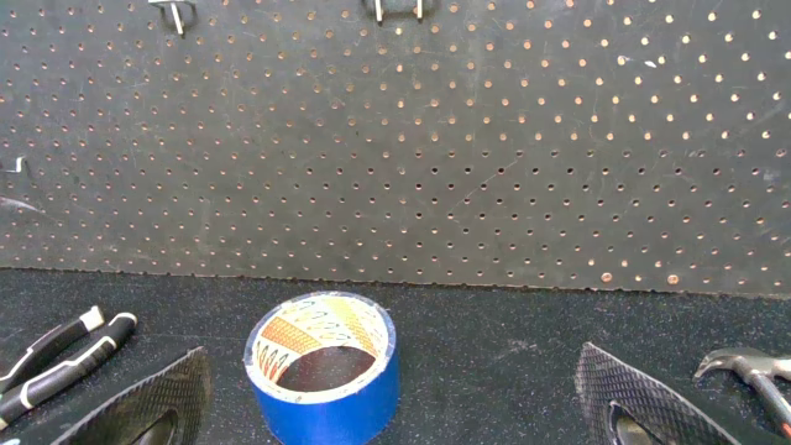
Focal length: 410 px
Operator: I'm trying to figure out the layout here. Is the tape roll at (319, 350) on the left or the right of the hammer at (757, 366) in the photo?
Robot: Left.
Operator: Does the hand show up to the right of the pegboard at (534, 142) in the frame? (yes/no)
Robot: No.
